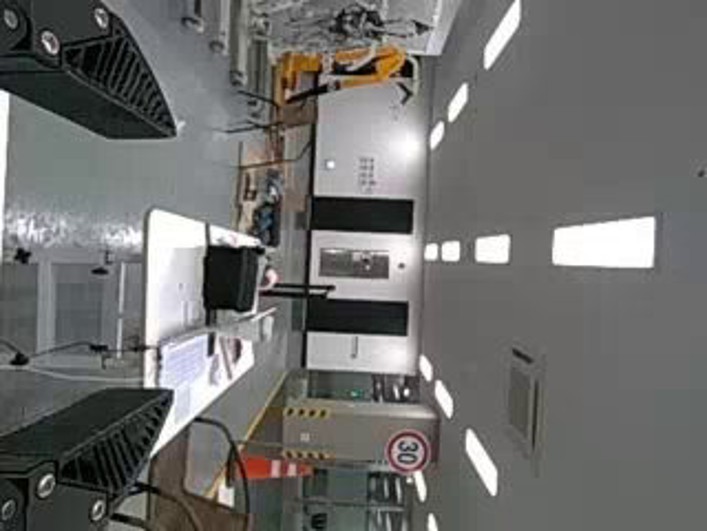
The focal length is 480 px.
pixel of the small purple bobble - small purple bobble not visible
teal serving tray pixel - teal serving tray not found
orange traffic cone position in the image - x=272, y=467
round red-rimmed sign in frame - YES
